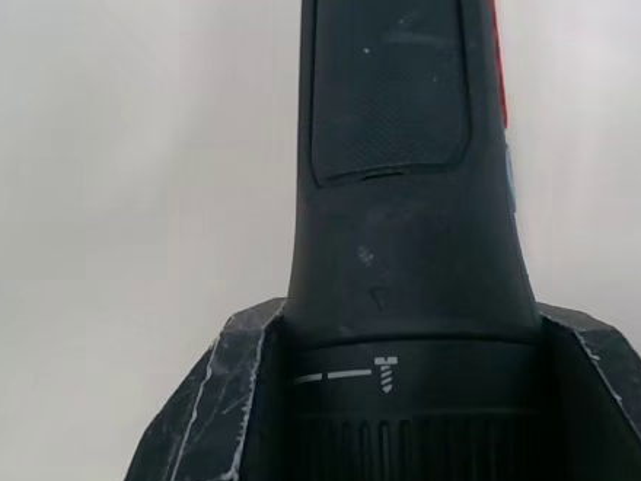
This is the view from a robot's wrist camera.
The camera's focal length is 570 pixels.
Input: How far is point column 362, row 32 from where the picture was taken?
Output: Close to 8.6 cm.
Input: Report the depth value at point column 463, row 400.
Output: About 6.8 cm from the camera.
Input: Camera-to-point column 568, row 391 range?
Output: Roughly 7.1 cm from the viewpoint.
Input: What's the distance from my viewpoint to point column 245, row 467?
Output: Roughly 6.0 cm from the viewpoint.
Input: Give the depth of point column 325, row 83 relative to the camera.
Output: Roughly 8.7 cm.
